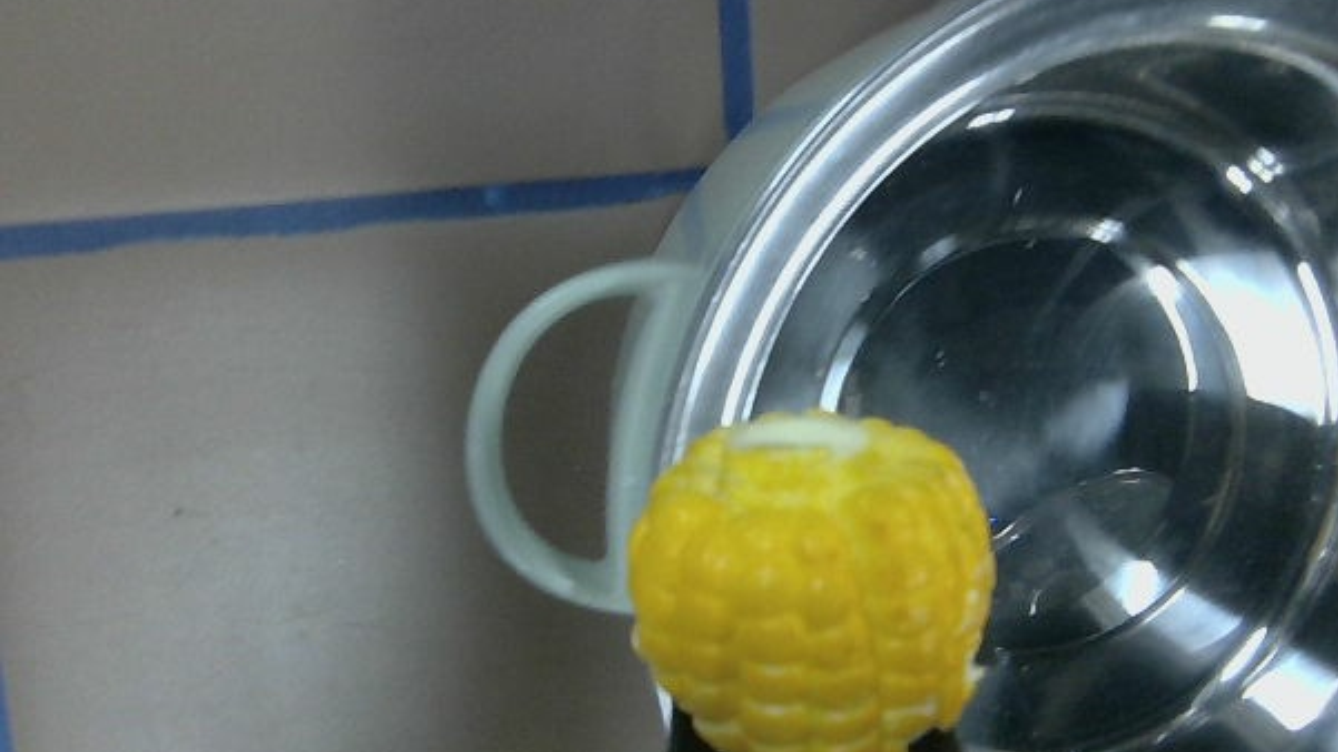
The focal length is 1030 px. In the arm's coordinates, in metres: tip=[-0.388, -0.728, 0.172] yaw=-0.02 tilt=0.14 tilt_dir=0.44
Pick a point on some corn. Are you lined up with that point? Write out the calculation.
Corn: at (813, 564)
Going straight down, the gripper lands at: (798, 713)
Error right in the image ≈ -0.006 m
Error up in the image ≈ 0.033 m
Image right, in the arm's axes = (cos(yaw), sin(yaw)) = (cos(-0.02), sin(-0.02)) = (1.000, -0.020)
Image up, in the arm's axes = (-sin(yaw), cos(yaw)) = (0.020, 1.000)
Move = error right × image right + error up × image up = -0.006 × (1.000, -0.020) + 0.033 × (0.020, 1.000) = (-0.005, 0.033) m
Goal = tip + move = (-0.388, -0.728) + (-0.005, 0.033) = (-0.393, -0.695) m
Length of the move = √((-0.005)² + 0.033²) = 0.033 m
Lined up (within 0.02 m)? 0.033 ≥ 0.02, so no
